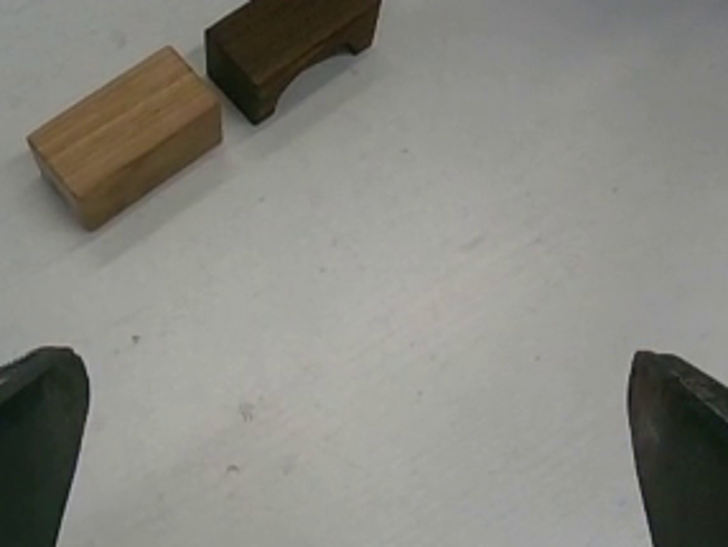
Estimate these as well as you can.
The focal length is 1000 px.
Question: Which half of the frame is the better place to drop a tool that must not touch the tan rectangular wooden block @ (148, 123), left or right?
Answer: right

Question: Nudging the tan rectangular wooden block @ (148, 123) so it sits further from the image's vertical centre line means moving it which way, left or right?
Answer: left

